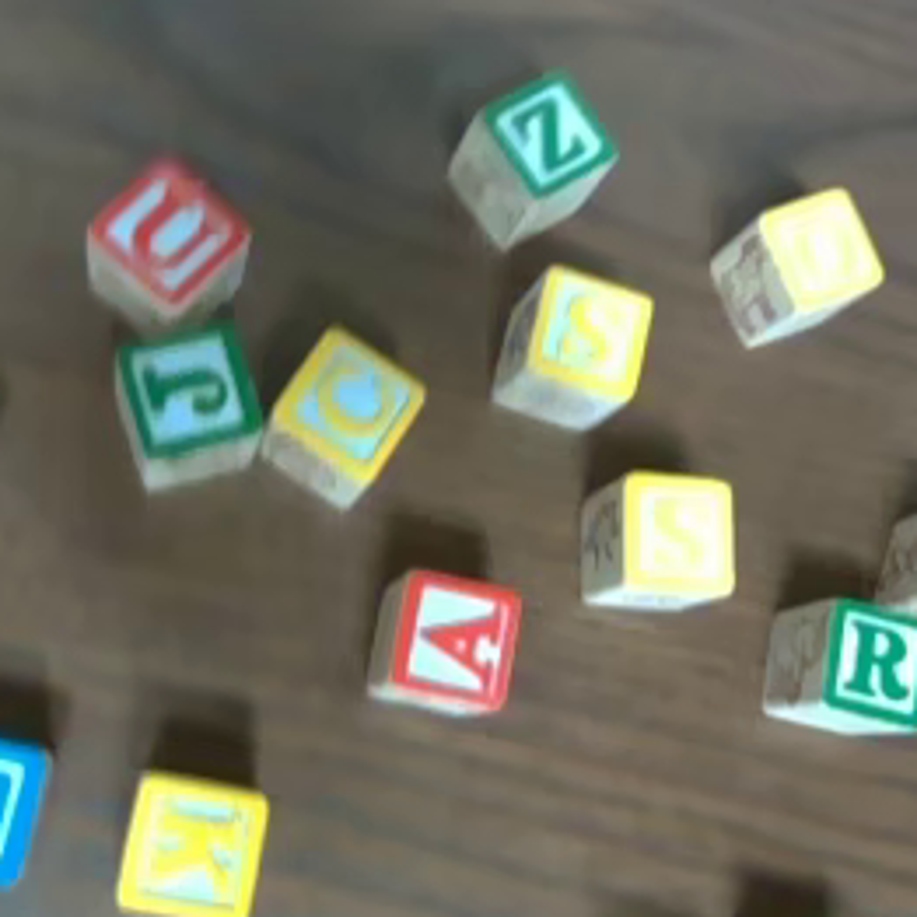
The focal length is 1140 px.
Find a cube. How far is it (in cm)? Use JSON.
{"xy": [533, 162], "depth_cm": 30.2}
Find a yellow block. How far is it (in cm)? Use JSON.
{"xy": [197, 817], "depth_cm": 26.0}
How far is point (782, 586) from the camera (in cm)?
32.7
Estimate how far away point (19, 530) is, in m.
0.293
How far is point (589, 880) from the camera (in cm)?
30.4
